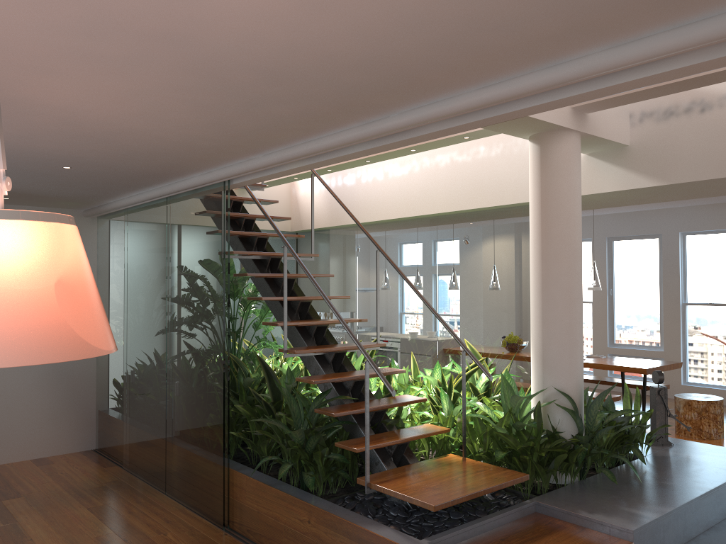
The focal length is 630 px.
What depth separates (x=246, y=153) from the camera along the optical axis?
3.58 metres

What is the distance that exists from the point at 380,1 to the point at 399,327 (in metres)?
4.93

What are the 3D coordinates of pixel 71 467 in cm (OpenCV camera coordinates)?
(-257, 173, 556)

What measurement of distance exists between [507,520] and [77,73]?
2948mm

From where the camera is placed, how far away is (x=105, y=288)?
602 centimetres

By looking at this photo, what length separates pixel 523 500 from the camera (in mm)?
3695

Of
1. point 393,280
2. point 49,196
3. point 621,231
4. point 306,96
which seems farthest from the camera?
point 621,231

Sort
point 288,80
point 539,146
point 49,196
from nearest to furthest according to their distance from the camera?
point 288,80 < point 539,146 < point 49,196

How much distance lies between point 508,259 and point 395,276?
1.42 meters

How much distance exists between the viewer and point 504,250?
5439 mm

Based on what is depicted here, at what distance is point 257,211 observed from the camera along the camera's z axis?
292 inches

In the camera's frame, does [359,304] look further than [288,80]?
Yes

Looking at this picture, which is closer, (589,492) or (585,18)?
(585,18)

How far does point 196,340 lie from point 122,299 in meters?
1.61

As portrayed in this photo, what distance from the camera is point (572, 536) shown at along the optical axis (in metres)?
3.19

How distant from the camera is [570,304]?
156 inches

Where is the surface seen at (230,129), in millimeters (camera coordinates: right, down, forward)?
(-641, -689, 3046)

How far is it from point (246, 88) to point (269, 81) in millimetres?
135

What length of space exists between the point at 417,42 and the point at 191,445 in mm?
3464

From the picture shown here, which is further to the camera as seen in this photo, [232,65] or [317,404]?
[317,404]

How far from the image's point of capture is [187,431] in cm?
452

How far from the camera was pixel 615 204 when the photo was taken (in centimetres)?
525

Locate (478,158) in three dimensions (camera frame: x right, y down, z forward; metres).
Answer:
(1.01, -0.99, 5.49)
